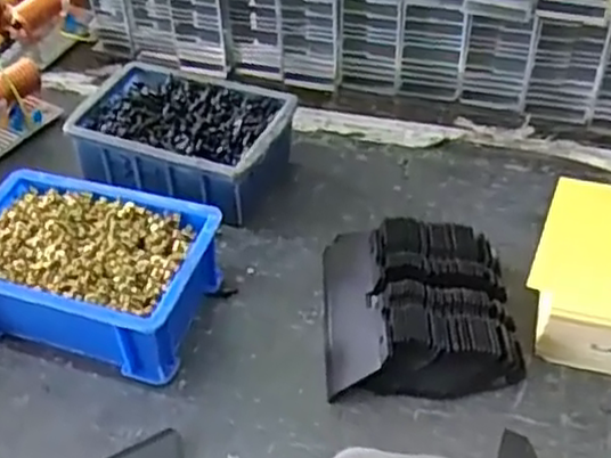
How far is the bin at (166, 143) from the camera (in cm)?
55.8
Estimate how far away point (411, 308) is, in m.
0.431
